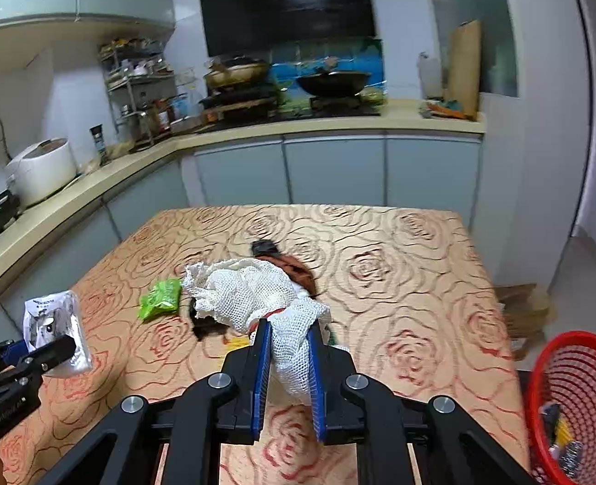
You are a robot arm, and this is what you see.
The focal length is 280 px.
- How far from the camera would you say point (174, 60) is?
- The z-distance from the camera to point (174, 60) is 127.2 cm.
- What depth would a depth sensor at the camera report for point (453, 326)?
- In camera coordinates, point (453, 326) has a depth of 25.2 cm.
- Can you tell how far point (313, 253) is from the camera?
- Looking through the camera, point (313, 253) is about 39.6 cm away.
